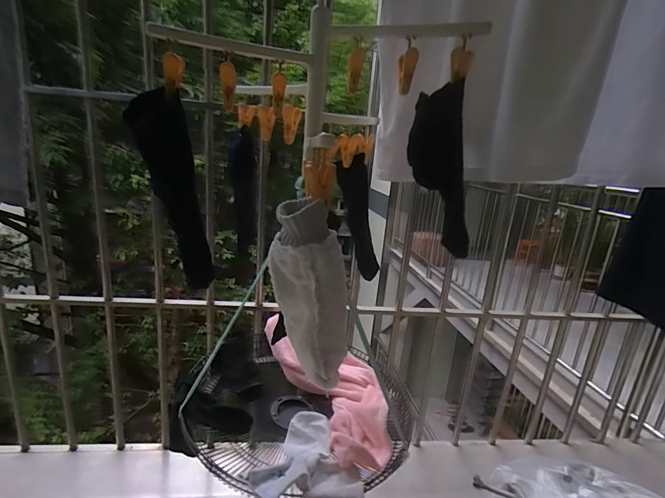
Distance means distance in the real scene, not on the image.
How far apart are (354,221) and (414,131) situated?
10.04 inches

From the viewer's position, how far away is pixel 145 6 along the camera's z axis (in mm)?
747

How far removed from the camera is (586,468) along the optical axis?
1005 millimetres

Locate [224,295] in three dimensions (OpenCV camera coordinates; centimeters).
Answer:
(-26.0, 11.3, 90.5)

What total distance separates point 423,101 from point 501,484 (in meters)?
0.934

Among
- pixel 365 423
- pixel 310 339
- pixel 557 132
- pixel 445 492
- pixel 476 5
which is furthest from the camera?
pixel 445 492

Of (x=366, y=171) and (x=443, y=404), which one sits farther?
(x=443, y=404)

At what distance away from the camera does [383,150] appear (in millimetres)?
698

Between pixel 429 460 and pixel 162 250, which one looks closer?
pixel 162 250

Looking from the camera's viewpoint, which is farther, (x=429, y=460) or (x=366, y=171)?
(x=429, y=460)

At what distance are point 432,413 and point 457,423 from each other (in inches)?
2.83

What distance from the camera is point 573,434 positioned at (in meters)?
1.175

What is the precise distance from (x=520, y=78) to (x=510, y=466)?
93.6 cm

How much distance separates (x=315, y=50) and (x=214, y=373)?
0.590m

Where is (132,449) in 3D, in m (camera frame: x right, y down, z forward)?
(-0.530, 0.532, 0.977)

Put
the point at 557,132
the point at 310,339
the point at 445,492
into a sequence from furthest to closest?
1. the point at 445,492
2. the point at 557,132
3. the point at 310,339

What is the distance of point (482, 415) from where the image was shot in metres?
1.143

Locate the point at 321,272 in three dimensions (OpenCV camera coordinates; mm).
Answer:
(-12, 24, 383)

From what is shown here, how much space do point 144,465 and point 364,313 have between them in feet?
2.234

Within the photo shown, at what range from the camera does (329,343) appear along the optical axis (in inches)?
15.69

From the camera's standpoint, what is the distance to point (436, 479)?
101.1 centimetres

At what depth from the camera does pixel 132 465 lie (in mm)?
935

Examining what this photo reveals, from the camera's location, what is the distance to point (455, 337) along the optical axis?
3.818 ft
